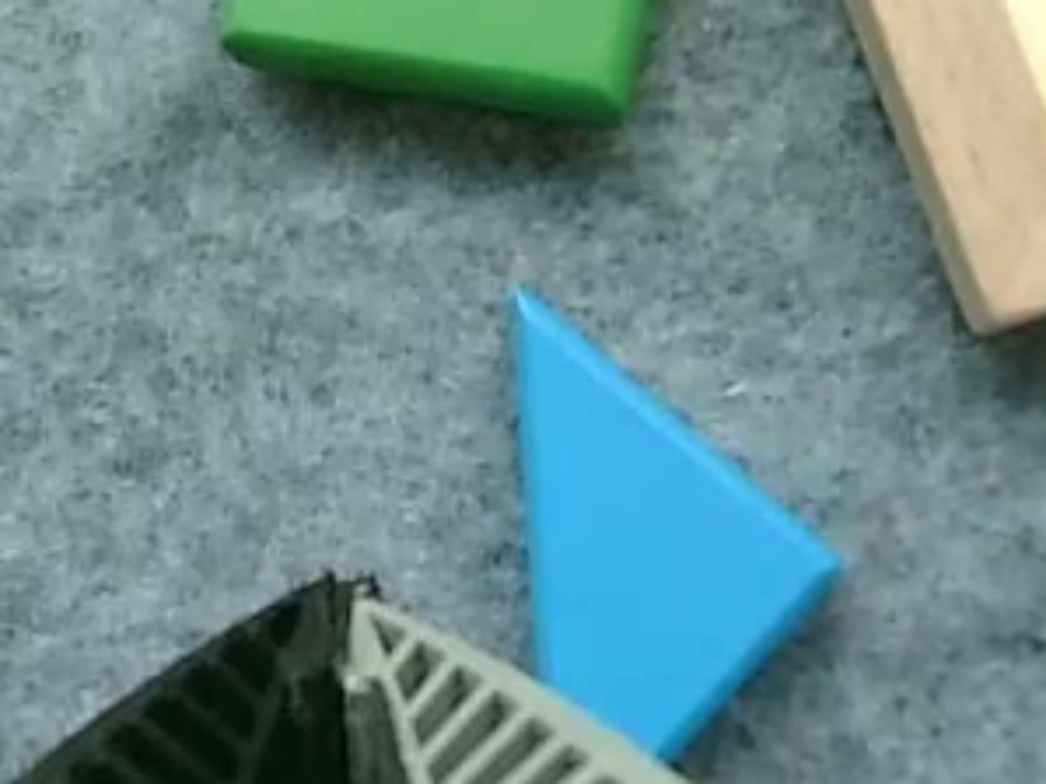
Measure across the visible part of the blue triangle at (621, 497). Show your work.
Real span ≈ 1.9 cm
Edges: (533, 601), (685, 423)
Span in the image = sqrt((685 - 533)^2 + (601 - 423)^2) = 234 px
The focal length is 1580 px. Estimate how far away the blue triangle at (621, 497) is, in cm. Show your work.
Depth = focal length * real span / span in the image = 1580 * 1.9 / 234 = 12.8 cm
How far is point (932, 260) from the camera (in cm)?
13.3
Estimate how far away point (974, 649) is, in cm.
13.0
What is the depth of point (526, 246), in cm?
13.9
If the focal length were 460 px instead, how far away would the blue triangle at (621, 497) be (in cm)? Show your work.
Depth = focal length * real span / span in the image = 460 * 1.9 / 234 = 3.7 cm
